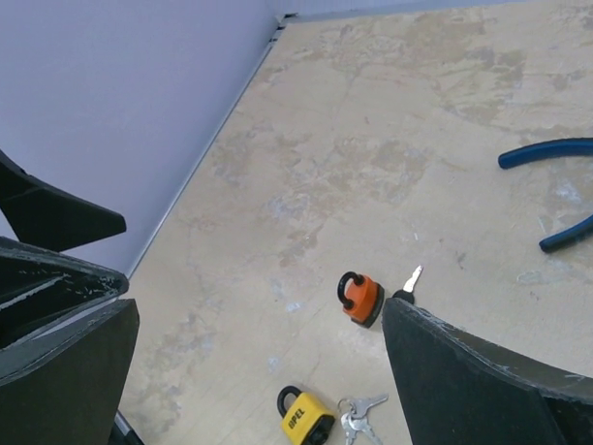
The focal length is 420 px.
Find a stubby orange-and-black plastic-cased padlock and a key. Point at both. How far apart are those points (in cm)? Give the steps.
Stubby orange-and-black plastic-cased padlock: at (361, 296), depth ~ 41.2 cm
Key: at (358, 424), depth ~ 39.7 cm
Difference across the image ~ 11.9 cm
Depth difference = 41.2 - 39.7 = 1.5 cm
Straight-line distance = sqrt(difference across the image**2 + depth difference**2) = sqrt(11.9**2 + 1.5**2) = 12.0 cm
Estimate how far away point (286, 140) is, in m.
0.64
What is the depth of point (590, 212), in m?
0.36
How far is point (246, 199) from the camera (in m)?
0.63
